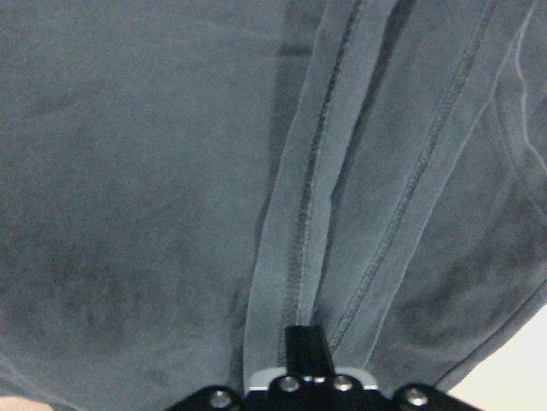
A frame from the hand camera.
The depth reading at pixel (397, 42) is 19.6 cm.
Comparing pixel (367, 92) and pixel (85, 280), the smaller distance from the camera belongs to pixel (85, 280).
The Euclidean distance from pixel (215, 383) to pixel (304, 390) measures 8.7 cm.
